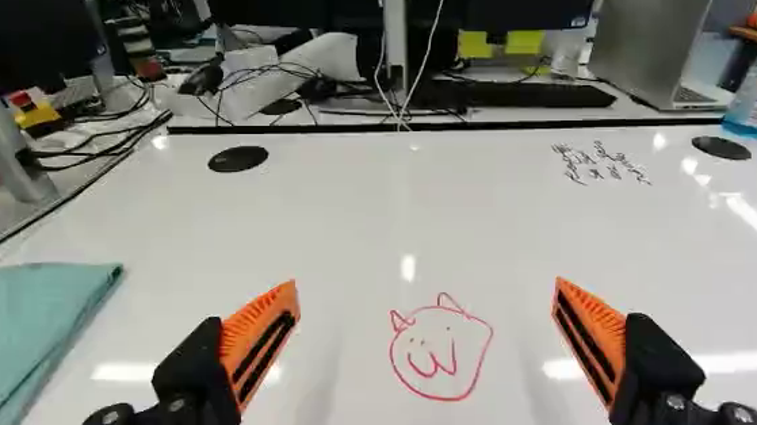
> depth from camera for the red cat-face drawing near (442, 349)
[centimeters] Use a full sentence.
From the viewpoint of this photo, the red cat-face drawing near (442, 349) is 27.0 cm away.
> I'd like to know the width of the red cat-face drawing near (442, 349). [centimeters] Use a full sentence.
The red cat-face drawing near (442, 349) has a width of 8.3 cm.
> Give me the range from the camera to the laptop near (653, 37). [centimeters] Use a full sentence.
The laptop near (653, 37) sits 66.3 cm from the camera.
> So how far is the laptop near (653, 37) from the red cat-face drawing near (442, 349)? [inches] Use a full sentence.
The 3D distance between the laptop near (653, 37) and the red cat-face drawing near (442, 349) comes to 30.7 in.
